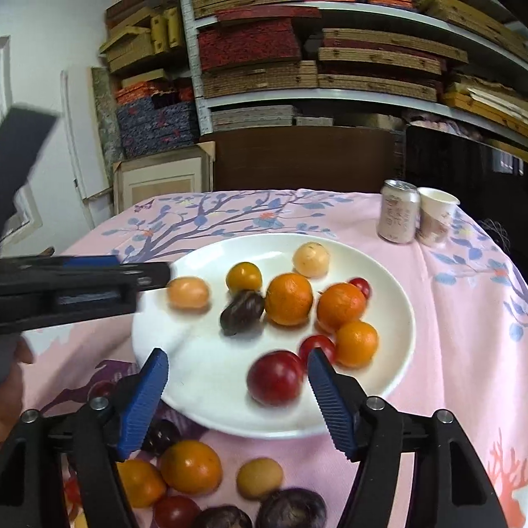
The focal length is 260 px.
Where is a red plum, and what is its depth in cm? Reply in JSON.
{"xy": [275, 378], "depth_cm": 15.4}
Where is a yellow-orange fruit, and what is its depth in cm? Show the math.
Pixel: (188, 292)
Opposite edges: (167, 293), (209, 293)
Span in the image = 209 − 167 = 42 px
Physical span ≈ 4.2 cm
Distance from the camera = focal length × physical span ÷ span in the image = 260 × 4.2 ÷ 42 = 26.0 cm
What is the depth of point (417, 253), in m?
0.32
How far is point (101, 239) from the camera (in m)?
0.48
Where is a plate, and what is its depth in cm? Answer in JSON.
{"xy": [203, 378], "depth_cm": 19.9}
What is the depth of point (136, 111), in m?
1.18
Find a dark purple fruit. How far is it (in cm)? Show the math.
Pixel: (240, 310)
Opposite edges: (238, 334), (246, 289)
Span in the image = √((246 − 238)² + (334 − 289)²) = 46 px
Physical span ≈ 4.0 cm
Distance from the camera = focal length × physical span ÷ span in the image = 260 × 4.0 ÷ 46 = 22.6 cm
